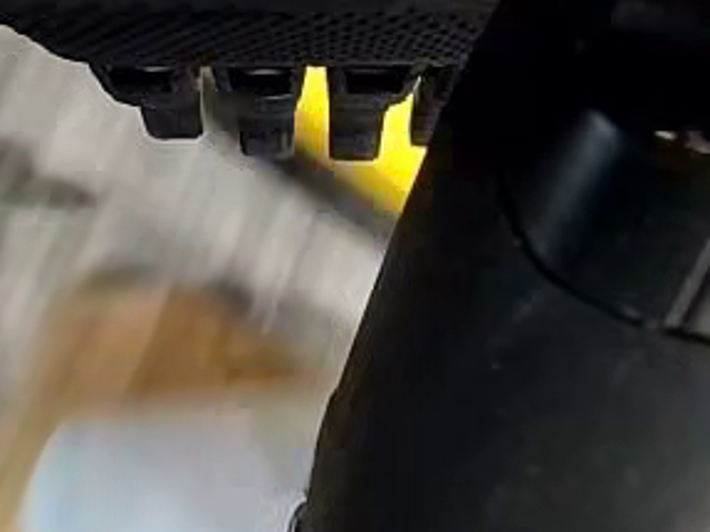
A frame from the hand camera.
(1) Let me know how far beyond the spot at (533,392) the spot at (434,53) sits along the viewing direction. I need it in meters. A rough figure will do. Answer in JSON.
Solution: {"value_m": 0.02}
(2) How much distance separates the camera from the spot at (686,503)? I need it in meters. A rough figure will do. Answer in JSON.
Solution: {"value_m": 0.07}
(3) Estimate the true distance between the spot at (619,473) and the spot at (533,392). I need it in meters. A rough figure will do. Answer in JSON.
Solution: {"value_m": 0.01}
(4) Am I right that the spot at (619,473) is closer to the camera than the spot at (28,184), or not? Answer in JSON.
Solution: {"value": true}
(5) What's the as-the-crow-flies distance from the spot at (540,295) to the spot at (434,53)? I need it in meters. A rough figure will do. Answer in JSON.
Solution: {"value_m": 0.04}
